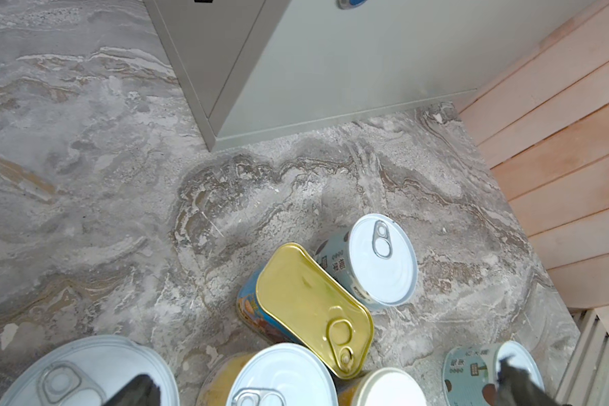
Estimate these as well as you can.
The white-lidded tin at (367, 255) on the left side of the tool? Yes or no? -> no
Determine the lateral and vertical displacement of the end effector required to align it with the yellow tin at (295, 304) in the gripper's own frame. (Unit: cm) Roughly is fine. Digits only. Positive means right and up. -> [-2, -9]
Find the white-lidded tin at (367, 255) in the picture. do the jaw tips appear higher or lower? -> lower
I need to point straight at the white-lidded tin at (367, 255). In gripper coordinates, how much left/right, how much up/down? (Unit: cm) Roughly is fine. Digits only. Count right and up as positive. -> [4, -8]
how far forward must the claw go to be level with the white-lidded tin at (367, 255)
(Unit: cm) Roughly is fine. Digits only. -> 17
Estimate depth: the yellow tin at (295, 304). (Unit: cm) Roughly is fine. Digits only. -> 25
